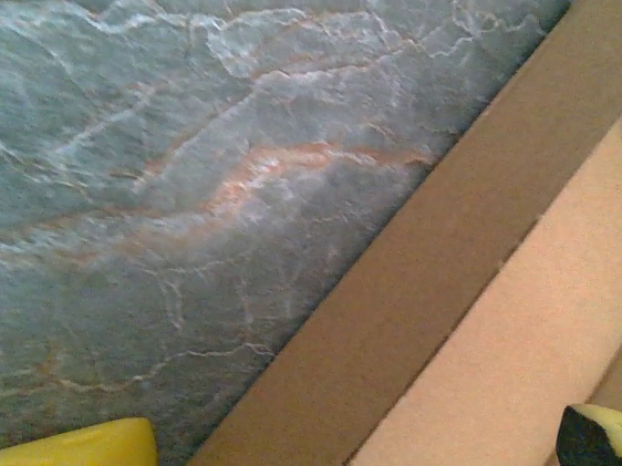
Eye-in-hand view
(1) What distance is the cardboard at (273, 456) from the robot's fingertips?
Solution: 18 mm.
